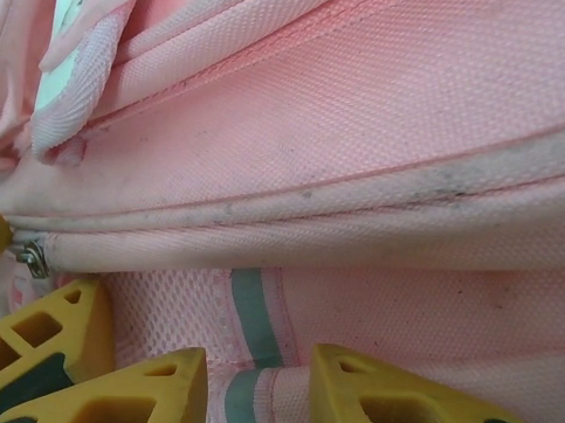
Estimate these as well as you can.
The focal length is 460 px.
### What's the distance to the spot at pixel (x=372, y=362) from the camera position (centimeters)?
Approx. 8.3 centimeters.

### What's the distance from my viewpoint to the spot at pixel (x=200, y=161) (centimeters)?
Approx. 9.8 centimeters.

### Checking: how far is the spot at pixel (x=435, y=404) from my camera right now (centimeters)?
Approx. 7.1 centimeters.

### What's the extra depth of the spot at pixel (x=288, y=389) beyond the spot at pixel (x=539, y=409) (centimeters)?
Approx. 2.7 centimeters.

